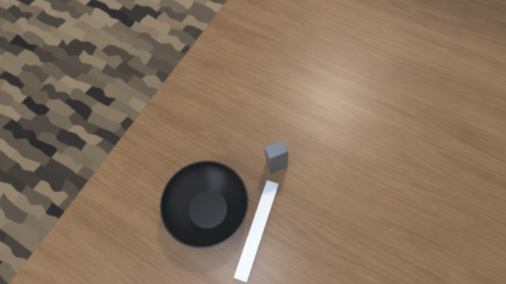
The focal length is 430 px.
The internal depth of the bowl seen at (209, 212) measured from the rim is 3.9cm.
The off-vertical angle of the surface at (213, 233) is 49 degrees.
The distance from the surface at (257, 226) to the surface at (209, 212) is 8.4cm.
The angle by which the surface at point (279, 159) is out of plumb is 0 degrees.
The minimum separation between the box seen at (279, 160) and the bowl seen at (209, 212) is 5.1cm.
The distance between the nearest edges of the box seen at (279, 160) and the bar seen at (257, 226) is 1.5cm.
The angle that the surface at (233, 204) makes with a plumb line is 49 degrees.
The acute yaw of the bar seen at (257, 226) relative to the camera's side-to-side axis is 71 degrees.
